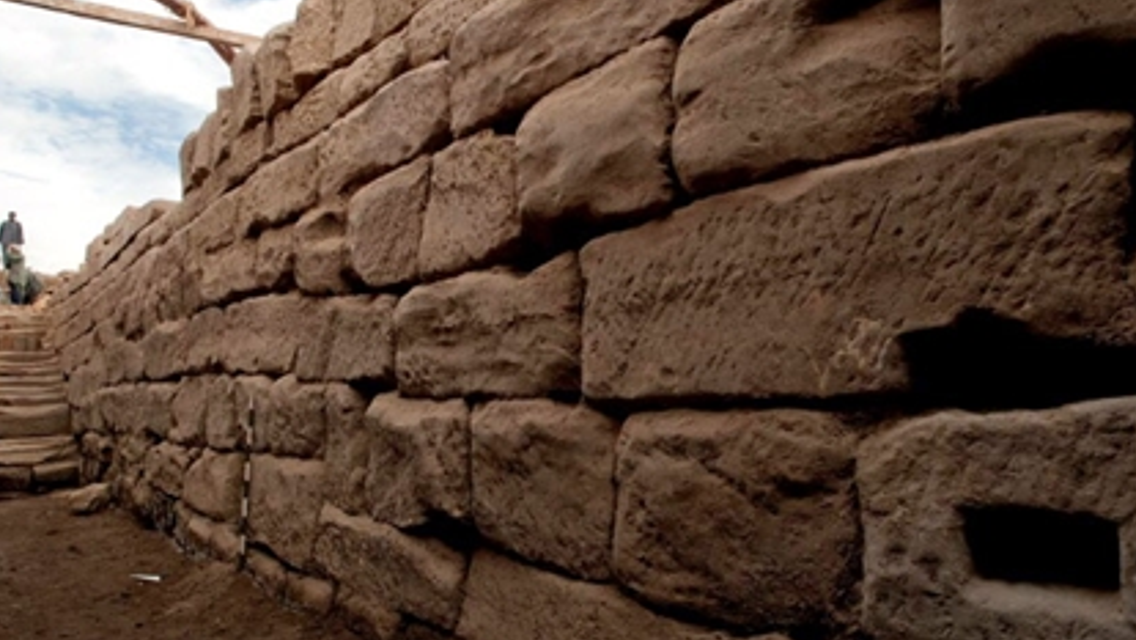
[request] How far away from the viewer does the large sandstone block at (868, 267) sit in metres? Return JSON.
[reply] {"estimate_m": 2.10}
